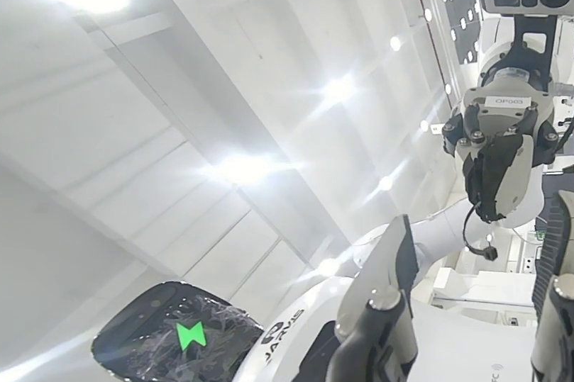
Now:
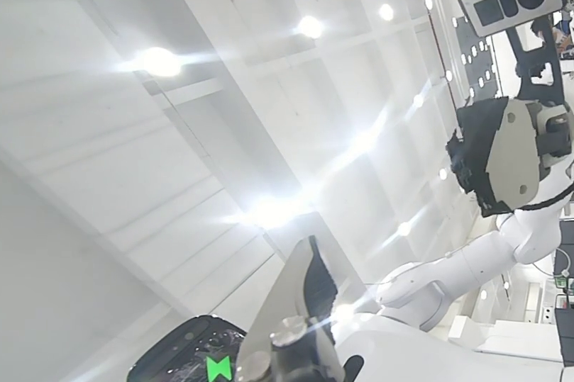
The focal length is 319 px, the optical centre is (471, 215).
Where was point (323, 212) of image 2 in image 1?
[301, 167]
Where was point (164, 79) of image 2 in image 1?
[101, 15]
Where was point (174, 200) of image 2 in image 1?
[133, 154]
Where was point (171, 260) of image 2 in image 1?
[139, 218]
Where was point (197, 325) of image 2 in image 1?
[163, 292]
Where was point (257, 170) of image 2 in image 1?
[221, 121]
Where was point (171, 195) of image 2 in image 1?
[128, 149]
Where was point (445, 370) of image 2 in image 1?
[422, 333]
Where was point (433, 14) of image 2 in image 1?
out of view
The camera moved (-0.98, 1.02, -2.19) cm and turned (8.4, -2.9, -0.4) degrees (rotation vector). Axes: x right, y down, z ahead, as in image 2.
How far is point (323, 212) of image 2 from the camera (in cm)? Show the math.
Match in image 1: (301, 167)
Lens distortion: small
Corrected for the turn = (301, 167) rotated by (-8.4, 2.9, 0.4) degrees = (323, 214)
Parallax in y = 214 − 212 = 2 px, too small to triangulate
Depth by eye ≈ 483.7 cm
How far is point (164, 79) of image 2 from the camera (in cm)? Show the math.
Match in image 1: (101, 15)
Lens distortion: too large to triangulate
Depth by eye ≈ 342.1 cm
